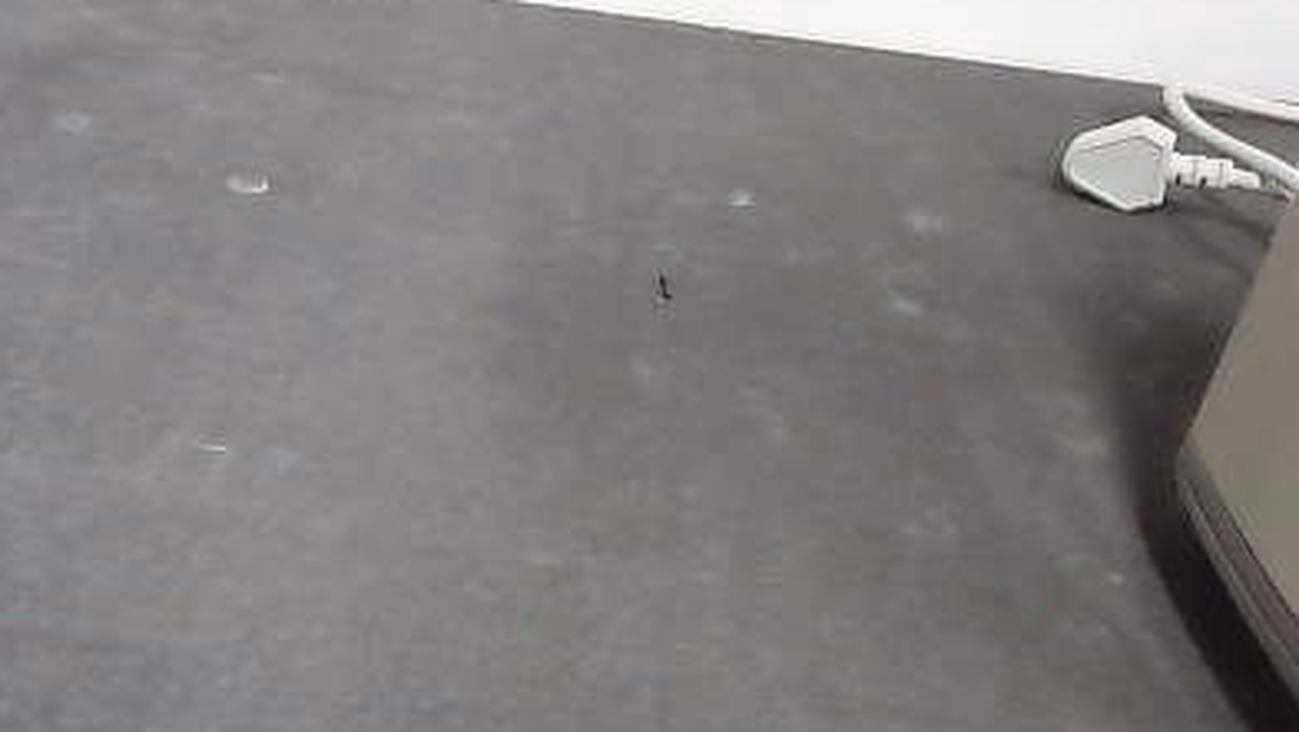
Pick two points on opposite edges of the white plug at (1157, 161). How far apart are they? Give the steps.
Actual size ~ 3.1 cm
Edges: (1149, 118), (1165, 199)
Size in pixels = sqrt((1165 - 1149)**2 + (199 - 118)**2) = 83 px
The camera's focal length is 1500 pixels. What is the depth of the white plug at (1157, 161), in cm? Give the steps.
Distance = focal length * actual size / size in pixels = 1500 * 3.1 / 83 = 56.0 cm
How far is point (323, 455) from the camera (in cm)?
38.2
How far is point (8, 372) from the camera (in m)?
0.40
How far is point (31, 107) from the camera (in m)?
0.56
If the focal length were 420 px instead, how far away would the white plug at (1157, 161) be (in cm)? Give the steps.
Distance = focal length * actual size / size in pixels = 420 * 3.1 / 83 = 15.7 cm
